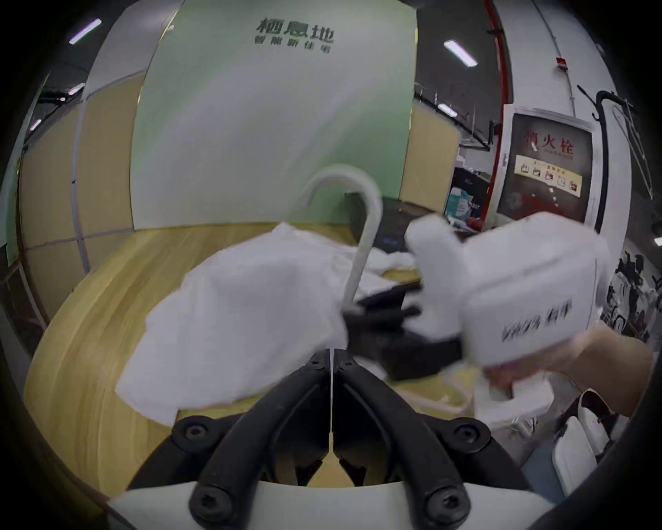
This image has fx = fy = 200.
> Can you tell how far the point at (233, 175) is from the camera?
58.1 centimeters
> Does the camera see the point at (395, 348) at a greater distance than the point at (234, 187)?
No
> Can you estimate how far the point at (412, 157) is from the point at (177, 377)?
107.5 centimeters
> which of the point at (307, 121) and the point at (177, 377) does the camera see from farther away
The point at (307, 121)
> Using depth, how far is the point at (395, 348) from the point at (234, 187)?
70.3 centimeters
